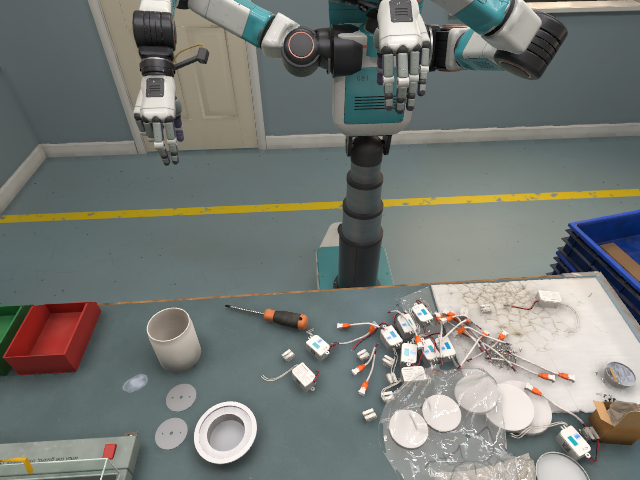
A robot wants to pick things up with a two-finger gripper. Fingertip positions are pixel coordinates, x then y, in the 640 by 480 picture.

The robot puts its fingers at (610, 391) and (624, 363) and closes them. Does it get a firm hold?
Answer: Yes

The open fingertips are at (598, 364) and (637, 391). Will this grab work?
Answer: Yes

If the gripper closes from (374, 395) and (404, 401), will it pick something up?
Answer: Yes

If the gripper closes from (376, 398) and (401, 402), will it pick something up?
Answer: Yes

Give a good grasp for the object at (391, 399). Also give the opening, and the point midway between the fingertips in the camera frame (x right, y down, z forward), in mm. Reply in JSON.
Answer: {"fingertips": [[376, 387], [399, 391]], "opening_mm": 45, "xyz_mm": [135, 296, 842]}

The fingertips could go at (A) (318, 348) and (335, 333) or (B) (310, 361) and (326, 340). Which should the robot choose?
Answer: B

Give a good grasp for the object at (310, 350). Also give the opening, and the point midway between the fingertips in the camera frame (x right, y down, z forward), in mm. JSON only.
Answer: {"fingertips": [[309, 357], [327, 342]], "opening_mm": 54, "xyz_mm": [-3, 234, 910]}

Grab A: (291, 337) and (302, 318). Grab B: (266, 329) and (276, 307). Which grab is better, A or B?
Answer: B

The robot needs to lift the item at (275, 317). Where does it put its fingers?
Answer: [[266, 328], [278, 309]]

